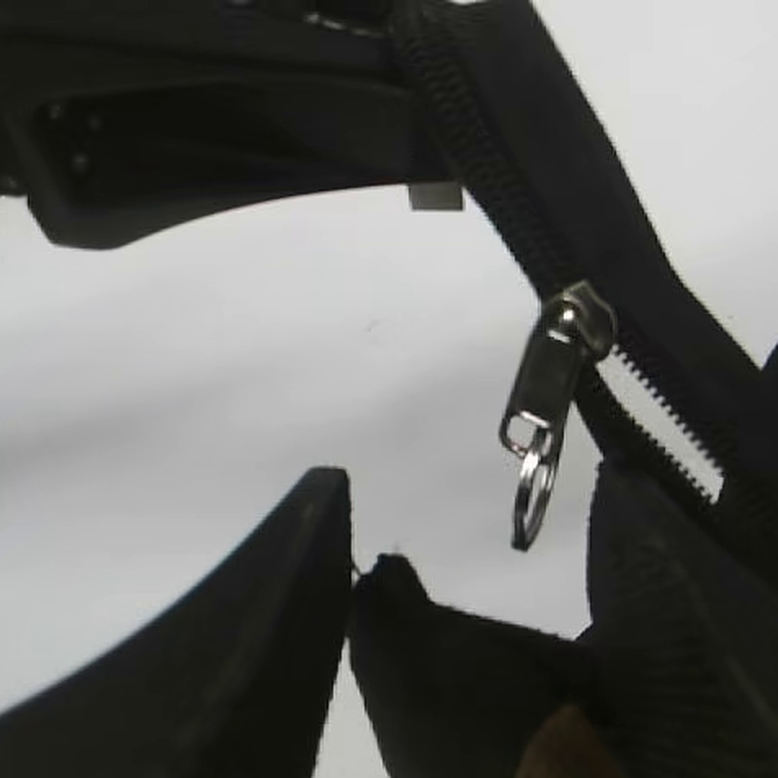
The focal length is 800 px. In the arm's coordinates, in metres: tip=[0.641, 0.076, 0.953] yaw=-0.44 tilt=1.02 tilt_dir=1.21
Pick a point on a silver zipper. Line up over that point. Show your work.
Silver zipper: at (576, 330)
Spot straight below the gripper: (533, 732)
Gap right in the image ≈ 0.018 m
Gap up in the image ≈ 0.021 m
Image right, in the arm's axes = (cos(yaw), sin(yaw)) = (cos(-0.44), sin(-0.44)) = (0.905, -0.426)
Image up, in the arm's axes = (-sin(yaw), cos(yaw)) = (0.426, 0.905)
Move = gap right × image right + gap up × image up = 0.018 × (0.905, -0.426) + 0.021 × (0.426, 0.905) = (0.025, 0.011) m
New position = tip + move = (0.641, 0.076) + (0.025, 0.011) = (0.666, 0.087) m
Length of the move = √(0.025² + 0.011²) = 0.027 m
Lined up before moving (within 0.02 m)? 0.027 ≥ 0.02, so no
